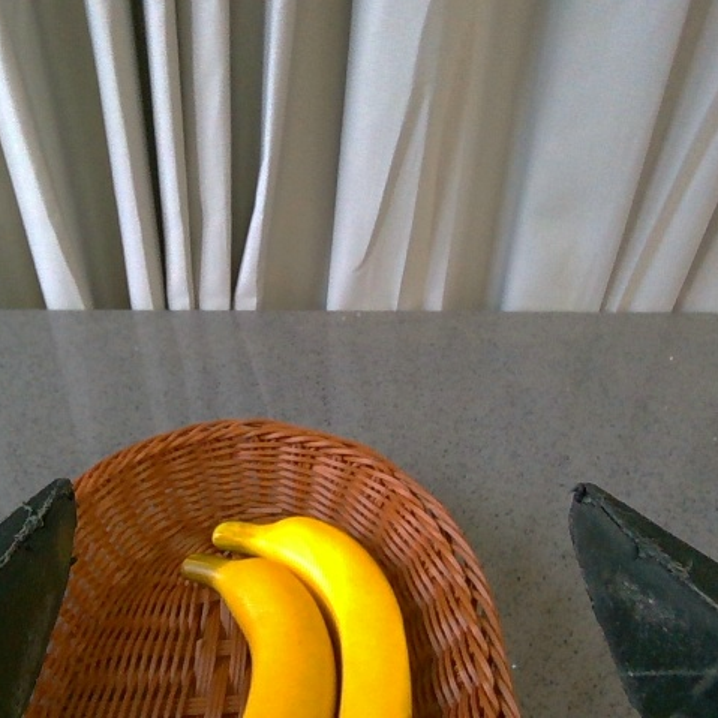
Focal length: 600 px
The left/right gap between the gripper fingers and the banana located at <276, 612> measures 0.007 meters to the left.
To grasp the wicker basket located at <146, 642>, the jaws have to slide left.
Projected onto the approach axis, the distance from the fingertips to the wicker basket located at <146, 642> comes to 0.121 meters.
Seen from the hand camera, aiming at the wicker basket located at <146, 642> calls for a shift down.
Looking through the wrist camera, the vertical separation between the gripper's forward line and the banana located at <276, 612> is 0.175 meters down.
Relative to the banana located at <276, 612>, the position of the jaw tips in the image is higher.
